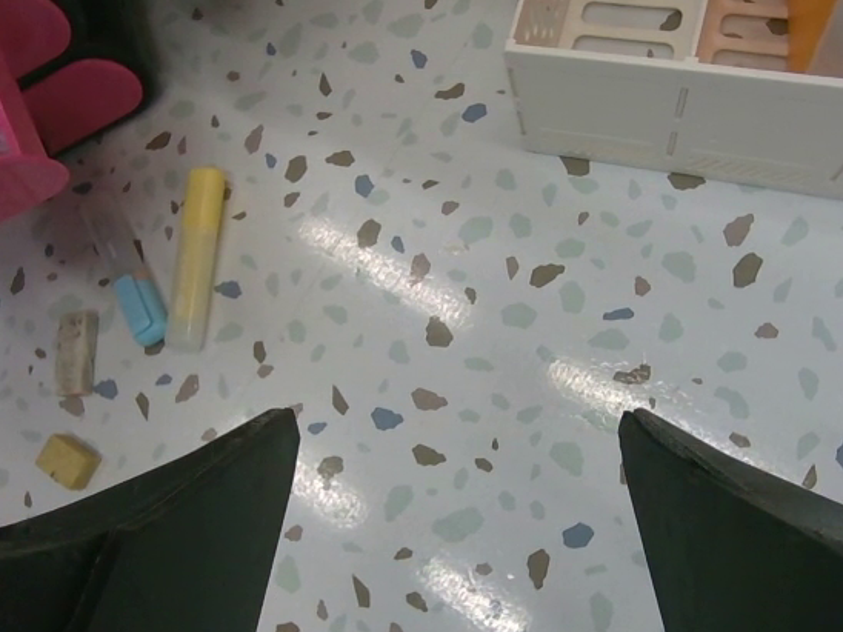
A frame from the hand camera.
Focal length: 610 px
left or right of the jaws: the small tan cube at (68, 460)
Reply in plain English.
Aligning the TCP with the small tan cube at (68, 460) requires a shift to the left.
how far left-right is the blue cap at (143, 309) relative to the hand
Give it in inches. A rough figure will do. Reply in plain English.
To line the gripper up with the blue cap at (143, 309), it needs to move 8 in left.
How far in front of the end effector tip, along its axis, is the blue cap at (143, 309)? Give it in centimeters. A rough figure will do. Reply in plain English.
Depth-wise, along the approach, the blue cap at (143, 309) lies in front of the fingers by 18 cm.
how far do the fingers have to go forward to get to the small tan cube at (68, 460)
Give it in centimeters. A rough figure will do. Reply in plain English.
The along-axis distance from the fingertips to the small tan cube at (68, 460) works out to 10 cm.
